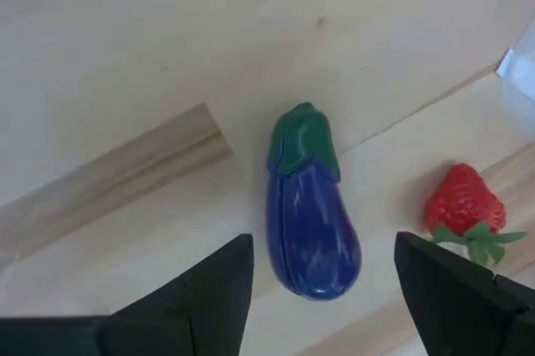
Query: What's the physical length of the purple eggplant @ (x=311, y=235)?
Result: I'd guess 6.8 centimeters.
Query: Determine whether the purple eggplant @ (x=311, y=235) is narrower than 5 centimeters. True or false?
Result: true
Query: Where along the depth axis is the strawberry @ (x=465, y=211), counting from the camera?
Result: Maybe 13.9 centimeters.
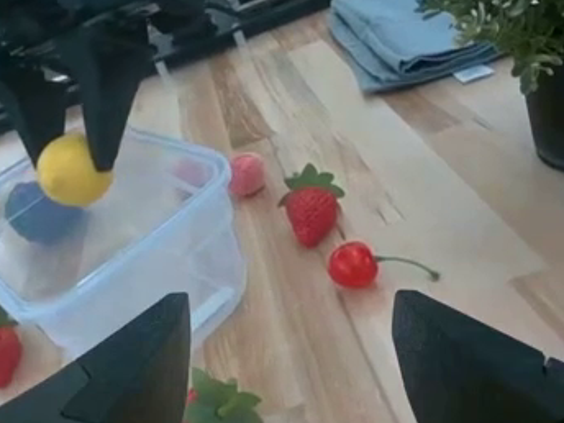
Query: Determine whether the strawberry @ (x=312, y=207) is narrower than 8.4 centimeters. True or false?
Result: true
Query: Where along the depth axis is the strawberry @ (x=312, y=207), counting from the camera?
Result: Maybe 31.3 centimeters.
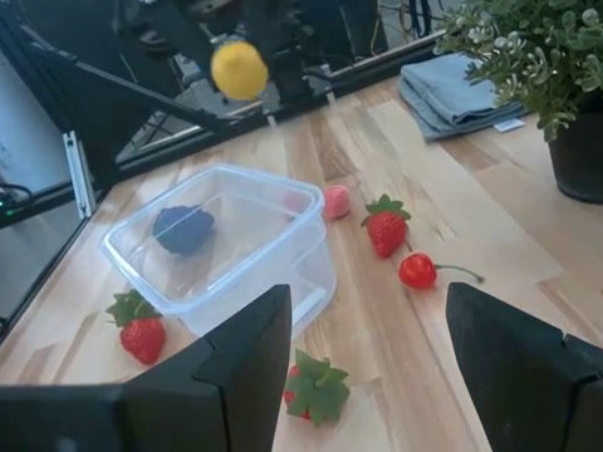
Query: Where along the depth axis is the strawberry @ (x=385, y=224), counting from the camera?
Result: Maybe 31.5 centimeters.
